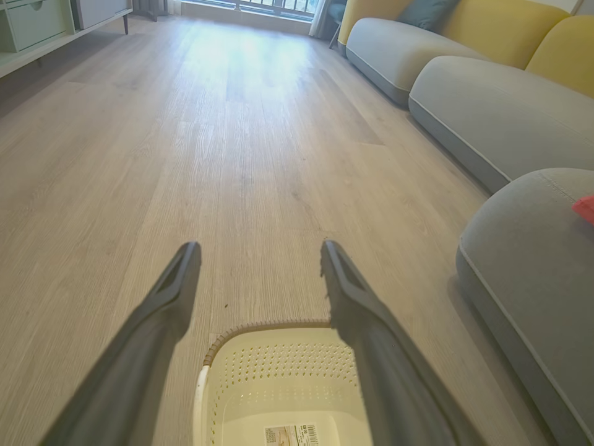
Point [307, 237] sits 0.838 m from the camera.
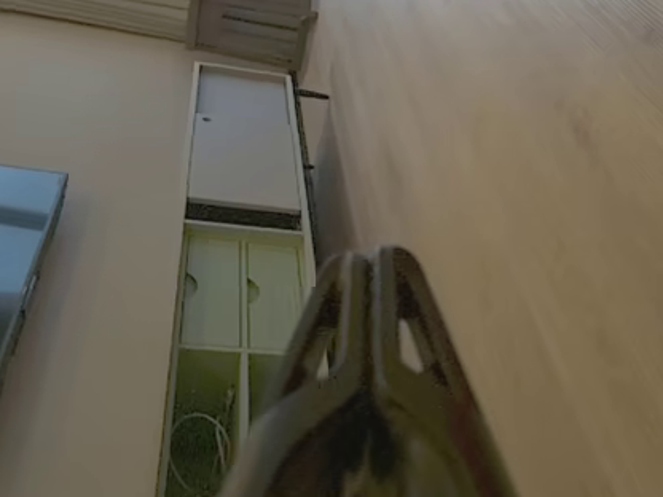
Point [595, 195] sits 0.990 m from the camera.
